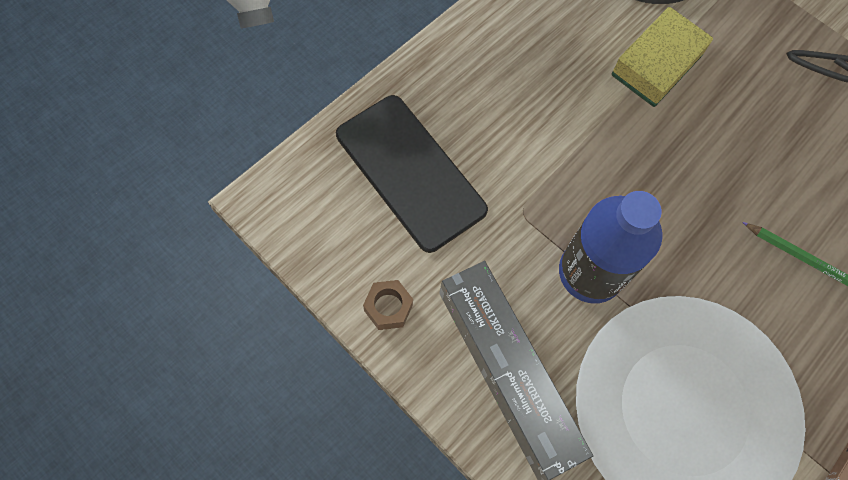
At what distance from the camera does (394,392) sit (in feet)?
2.15

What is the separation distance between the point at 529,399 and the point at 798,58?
1.525 ft

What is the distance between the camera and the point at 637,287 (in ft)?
2.28

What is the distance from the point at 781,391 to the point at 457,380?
28.0cm

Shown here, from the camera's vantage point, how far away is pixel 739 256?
0.71m

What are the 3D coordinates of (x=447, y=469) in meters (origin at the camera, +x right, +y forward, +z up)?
(0.045, 1.435, -0.436)

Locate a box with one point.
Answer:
(514,373)

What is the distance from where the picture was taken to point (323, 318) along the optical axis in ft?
2.22

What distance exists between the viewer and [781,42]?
2.598 feet

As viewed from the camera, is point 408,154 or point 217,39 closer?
point 408,154

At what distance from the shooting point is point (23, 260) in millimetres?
1548

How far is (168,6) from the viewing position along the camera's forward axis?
69.74 inches

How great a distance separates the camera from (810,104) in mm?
767

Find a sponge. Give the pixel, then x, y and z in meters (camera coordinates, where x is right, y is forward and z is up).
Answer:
[661, 56], at (0.234, 0.744, 0.180)

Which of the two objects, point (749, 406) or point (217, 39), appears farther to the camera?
point (217, 39)

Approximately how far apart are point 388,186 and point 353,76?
42.02 inches

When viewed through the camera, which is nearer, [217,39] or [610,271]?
[610,271]

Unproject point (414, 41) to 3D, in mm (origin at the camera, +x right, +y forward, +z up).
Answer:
(-10, 780, 205)

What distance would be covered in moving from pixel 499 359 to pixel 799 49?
1.552 ft
